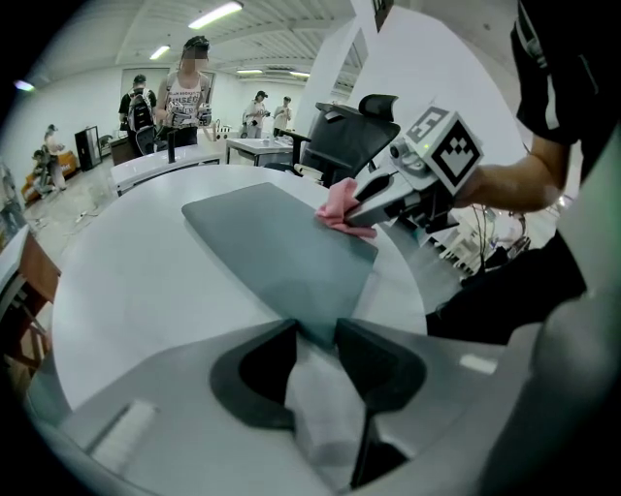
the notebook @ 277,247 depth:
15.3 cm
the black office chair @ 345,137 depth estimate:
98.1 cm
the cloth @ 340,208 depth value:
18.2 cm
distance camera to point 247,176:
27.3 cm
distance between the notebook @ 277,247 and the cloth @ 340,208:
9.3 cm
point 320,364 distance from lens:
9.4 cm
distance from camera to point 278,225:
17.6 cm
